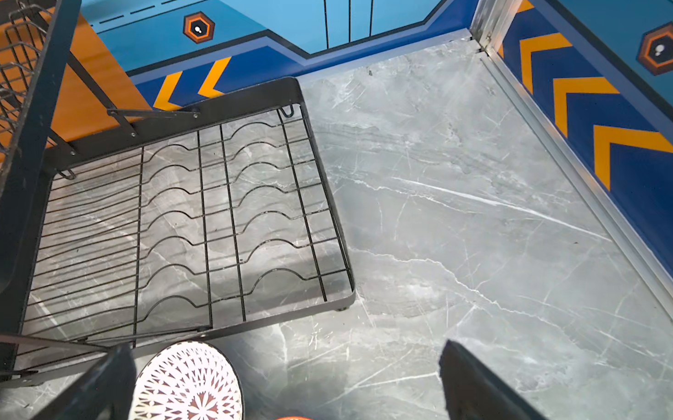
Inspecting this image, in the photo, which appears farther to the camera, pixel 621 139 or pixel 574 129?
pixel 574 129

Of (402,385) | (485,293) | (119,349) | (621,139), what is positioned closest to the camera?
(119,349)

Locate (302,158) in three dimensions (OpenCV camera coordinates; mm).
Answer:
(-50, -69, 429)

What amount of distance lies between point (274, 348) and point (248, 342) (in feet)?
0.099

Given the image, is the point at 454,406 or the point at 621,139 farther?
the point at 621,139

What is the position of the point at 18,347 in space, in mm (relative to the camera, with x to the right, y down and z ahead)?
(-389, 160, 334)

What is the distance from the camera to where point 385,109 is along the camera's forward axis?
46.9cm

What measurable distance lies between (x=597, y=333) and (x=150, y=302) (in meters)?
0.476

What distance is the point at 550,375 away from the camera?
1.112ft

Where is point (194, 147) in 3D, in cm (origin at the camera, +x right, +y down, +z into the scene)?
(-21.4, -8.8, 42.9)

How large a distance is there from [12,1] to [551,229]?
592 millimetres

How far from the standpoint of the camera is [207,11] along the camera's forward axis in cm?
38.9

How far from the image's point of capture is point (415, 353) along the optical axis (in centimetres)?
34.4

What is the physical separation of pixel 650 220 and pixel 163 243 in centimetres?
59.2

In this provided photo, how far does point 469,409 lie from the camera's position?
0.303 feet

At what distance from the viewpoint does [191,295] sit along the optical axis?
14.36 inches

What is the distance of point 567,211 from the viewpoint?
0.402 metres

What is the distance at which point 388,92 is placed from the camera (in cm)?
48.1

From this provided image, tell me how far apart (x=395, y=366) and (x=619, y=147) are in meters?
0.366

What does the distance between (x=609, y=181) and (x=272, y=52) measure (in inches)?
19.34

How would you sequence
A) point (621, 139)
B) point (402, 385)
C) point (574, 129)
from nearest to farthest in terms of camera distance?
point (402, 385)
point (621, 139)
point (574, 129)

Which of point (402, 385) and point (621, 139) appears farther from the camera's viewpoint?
point (621, 139)

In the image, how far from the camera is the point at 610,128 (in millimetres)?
431
